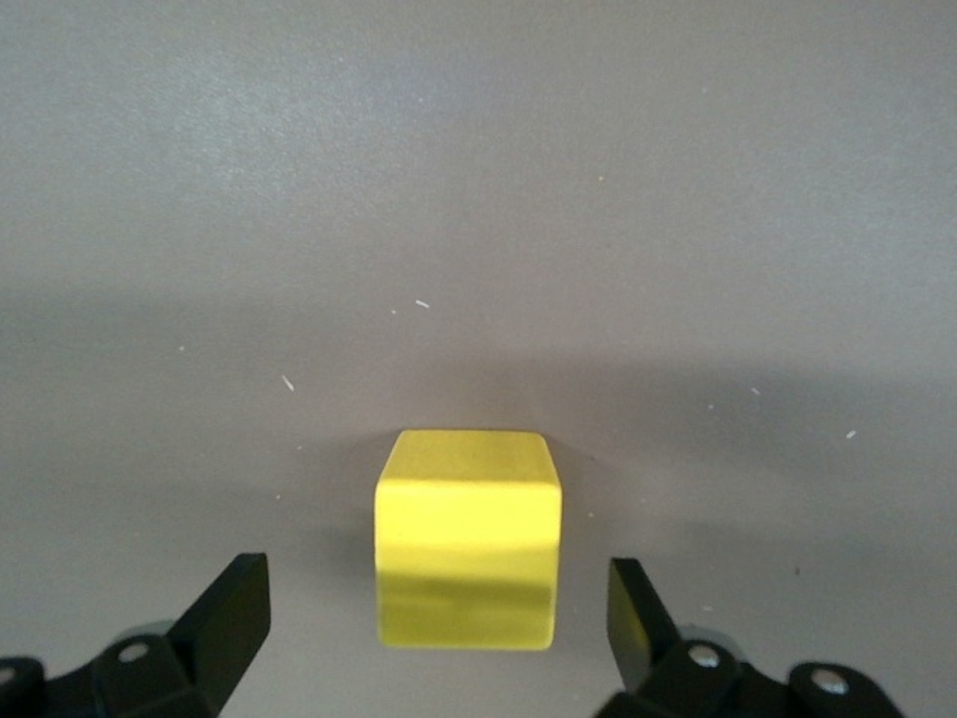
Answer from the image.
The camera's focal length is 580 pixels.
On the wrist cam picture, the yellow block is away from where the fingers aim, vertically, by 0.02 metres up.
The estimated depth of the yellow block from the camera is 0.16 metres.
